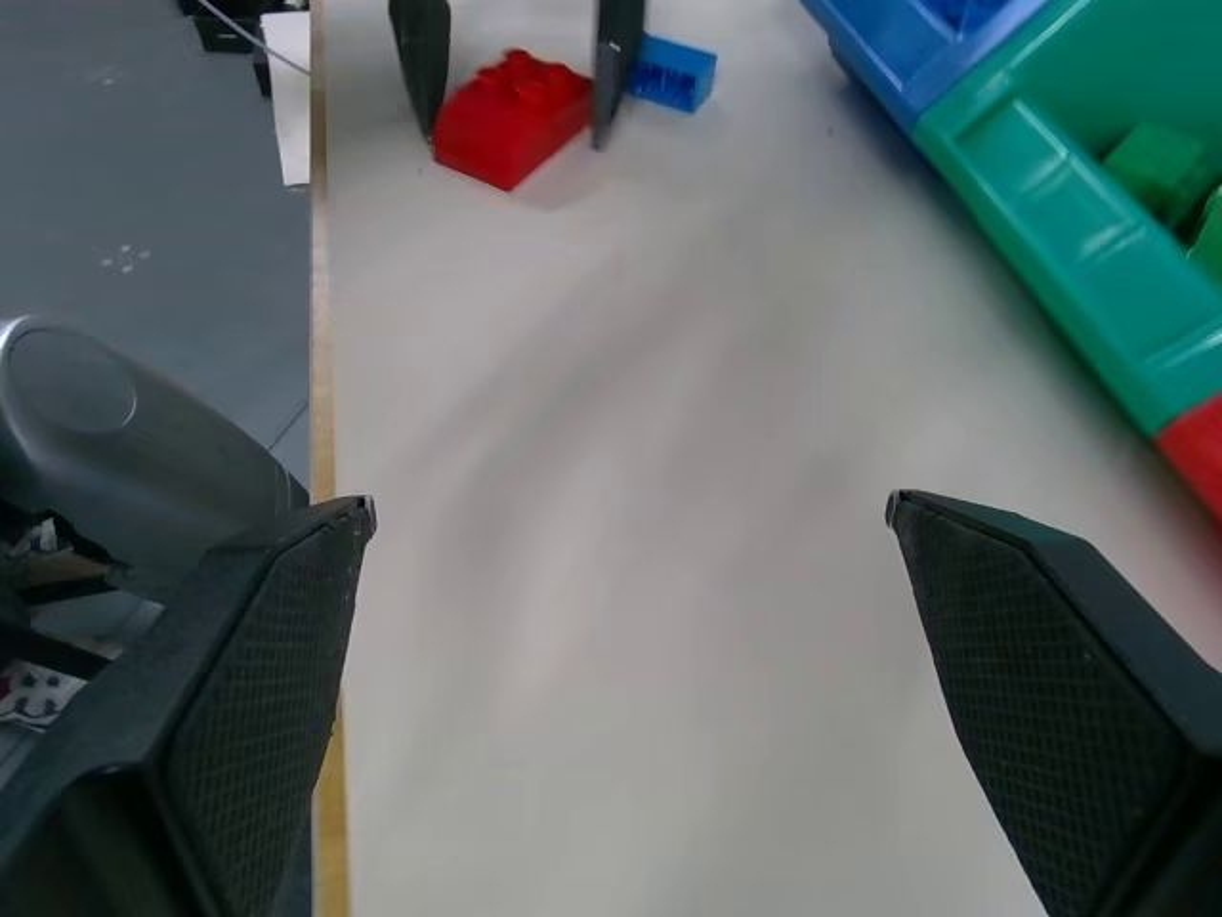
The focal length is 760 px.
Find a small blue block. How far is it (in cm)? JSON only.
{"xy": [663, 71], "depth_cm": 27.1}
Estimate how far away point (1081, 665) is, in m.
0.07
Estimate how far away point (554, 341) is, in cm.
20.7
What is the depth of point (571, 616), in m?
0.16
